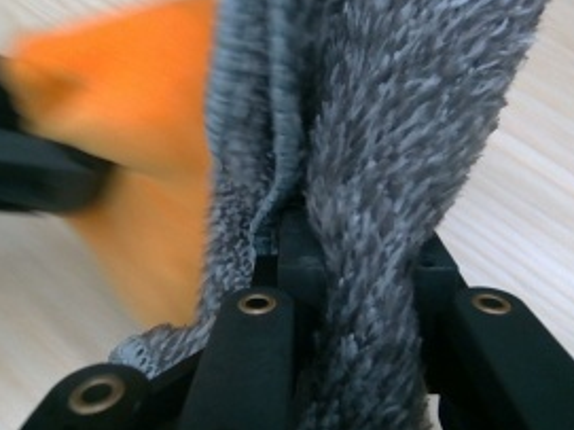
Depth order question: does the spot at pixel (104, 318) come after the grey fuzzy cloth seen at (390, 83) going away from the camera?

Yes

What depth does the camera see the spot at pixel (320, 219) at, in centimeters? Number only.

8

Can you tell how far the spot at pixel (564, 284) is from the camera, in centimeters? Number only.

21

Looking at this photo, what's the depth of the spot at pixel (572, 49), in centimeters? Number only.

26

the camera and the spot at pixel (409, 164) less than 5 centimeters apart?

No

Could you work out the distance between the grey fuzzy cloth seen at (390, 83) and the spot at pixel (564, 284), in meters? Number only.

0.18

